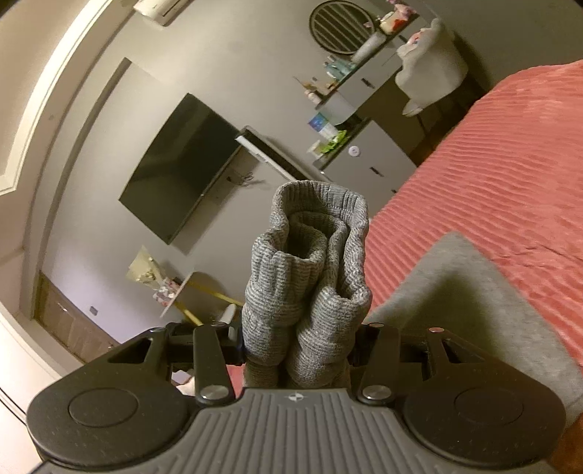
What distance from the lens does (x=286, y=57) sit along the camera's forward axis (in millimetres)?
1649

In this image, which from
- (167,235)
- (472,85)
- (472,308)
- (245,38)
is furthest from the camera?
(167,235)

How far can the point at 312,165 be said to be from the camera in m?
1.864

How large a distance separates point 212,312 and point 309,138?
1658mm

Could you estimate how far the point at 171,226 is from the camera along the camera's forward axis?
2.036 metres

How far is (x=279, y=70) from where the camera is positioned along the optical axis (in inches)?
66.29

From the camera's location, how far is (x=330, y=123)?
1.726 meters

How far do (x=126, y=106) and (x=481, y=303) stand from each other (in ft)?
8.077

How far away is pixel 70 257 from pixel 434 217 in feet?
10.177

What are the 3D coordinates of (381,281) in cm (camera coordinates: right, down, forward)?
(15.6, 7.6, 45.4)

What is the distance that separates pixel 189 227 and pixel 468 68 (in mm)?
2293

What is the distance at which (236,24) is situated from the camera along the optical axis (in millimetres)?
1567

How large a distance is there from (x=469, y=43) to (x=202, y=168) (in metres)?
2.004

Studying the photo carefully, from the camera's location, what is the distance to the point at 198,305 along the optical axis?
228.2 cm

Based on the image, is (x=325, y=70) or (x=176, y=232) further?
(x=176, y=232)

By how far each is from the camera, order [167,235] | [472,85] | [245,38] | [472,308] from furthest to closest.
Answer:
[167,235] > [245,38] > [472,85] > [472,308]

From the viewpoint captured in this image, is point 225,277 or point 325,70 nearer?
point 325,70

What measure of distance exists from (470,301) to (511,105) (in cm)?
46.7

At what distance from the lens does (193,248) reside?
7.217 feet

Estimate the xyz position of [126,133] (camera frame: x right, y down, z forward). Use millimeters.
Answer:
(-1343, -855, 1838)

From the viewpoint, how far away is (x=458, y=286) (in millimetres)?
262

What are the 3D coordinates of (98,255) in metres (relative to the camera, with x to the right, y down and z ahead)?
(-1.861, 0.158, 2.166)

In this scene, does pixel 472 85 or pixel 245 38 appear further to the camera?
pixel 245 38
